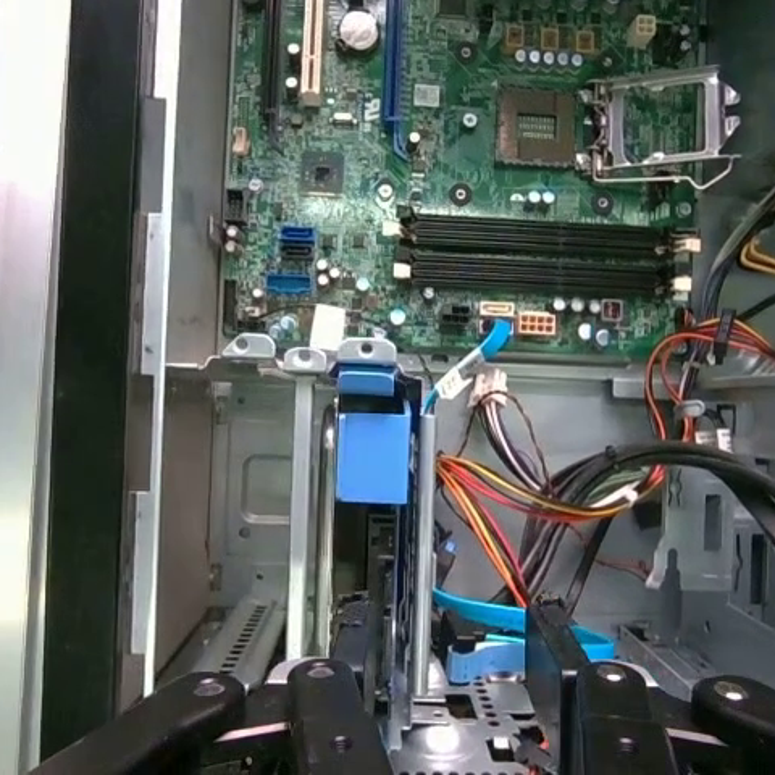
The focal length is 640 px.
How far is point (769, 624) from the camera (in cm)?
33.4
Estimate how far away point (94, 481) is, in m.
0.17
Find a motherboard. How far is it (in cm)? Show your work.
Location: (412, 192)
Edge pixels: (228, 170), (675, 179)
Size in pixels = √((675 − 228)² + (179 − 170)²) = 447 px
True size ≈ 22.8 cm
Distance = focal length × true size / size in pixels = 640 × 22.8 / 447 = 32.6 cm
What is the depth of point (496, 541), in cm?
27.8
